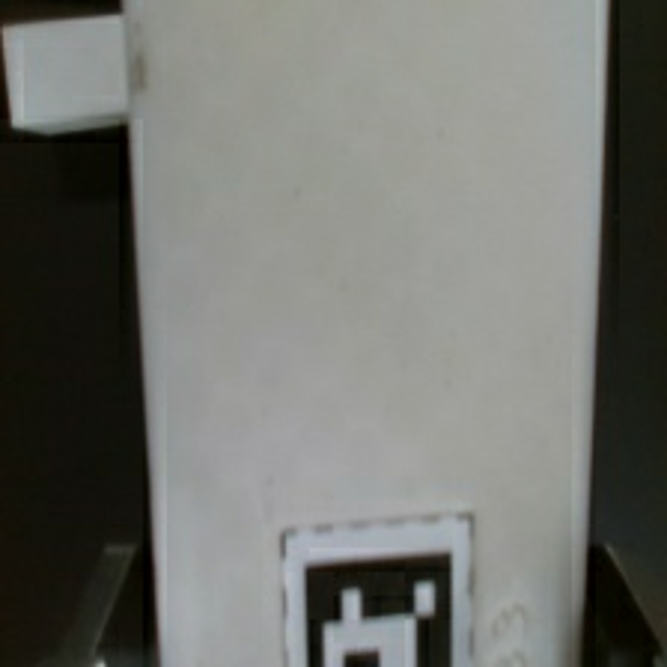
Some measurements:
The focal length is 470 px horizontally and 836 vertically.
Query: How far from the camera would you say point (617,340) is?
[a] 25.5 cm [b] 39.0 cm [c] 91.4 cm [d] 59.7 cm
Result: a
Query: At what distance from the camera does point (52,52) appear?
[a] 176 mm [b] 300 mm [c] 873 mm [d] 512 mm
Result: a
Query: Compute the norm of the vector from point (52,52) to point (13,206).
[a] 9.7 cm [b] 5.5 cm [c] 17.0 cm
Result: b
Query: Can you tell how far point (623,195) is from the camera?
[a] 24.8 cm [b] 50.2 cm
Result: a
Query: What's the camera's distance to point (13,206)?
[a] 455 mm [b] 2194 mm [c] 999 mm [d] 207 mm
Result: d
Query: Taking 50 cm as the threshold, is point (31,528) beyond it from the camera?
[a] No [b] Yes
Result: a
